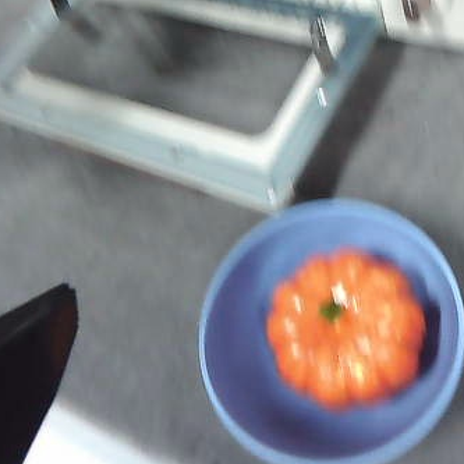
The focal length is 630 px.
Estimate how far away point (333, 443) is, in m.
0.310
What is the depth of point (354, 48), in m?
0.423
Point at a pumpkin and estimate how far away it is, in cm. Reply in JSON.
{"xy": [343, 326], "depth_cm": 31.1}
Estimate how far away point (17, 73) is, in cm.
49.1
